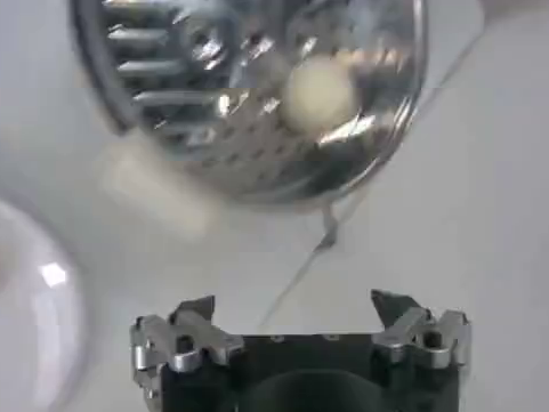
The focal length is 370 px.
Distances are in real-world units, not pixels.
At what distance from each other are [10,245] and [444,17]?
73.8 cm

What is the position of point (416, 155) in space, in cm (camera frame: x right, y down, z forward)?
(23.9, -8.5, 62.6)

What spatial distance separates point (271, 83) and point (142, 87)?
10.9 cm

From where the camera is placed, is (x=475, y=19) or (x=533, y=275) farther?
(x=475, y=19)

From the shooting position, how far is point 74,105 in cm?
40.0

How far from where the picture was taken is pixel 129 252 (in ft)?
1.465

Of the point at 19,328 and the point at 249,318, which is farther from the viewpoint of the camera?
the point at 249,318

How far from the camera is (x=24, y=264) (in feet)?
1.278

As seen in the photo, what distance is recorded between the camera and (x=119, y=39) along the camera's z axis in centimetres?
27.3

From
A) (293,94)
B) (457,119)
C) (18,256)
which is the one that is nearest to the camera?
(293,94)

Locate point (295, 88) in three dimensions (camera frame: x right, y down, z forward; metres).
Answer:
(0.018, -0.102, 0.326)

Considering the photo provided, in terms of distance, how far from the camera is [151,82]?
0.922ft

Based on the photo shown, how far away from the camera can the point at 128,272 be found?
0.448m

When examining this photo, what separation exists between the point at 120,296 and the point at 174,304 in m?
0.068

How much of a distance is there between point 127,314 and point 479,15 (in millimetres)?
795

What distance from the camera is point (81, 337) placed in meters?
0.429

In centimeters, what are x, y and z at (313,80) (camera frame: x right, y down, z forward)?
(3.4, -10.9, 32.5)

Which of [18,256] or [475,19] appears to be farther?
[475,19]

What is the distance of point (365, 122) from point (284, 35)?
0.111 m

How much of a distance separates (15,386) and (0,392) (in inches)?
0.53

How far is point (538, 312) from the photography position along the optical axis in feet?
1.782

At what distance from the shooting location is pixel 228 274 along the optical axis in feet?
1.693

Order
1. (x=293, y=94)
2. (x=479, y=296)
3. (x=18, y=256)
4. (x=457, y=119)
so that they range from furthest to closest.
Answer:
(x=457, y=119)
(x=479, y=296)
(x=18, y=256)
(x=293, y=94)
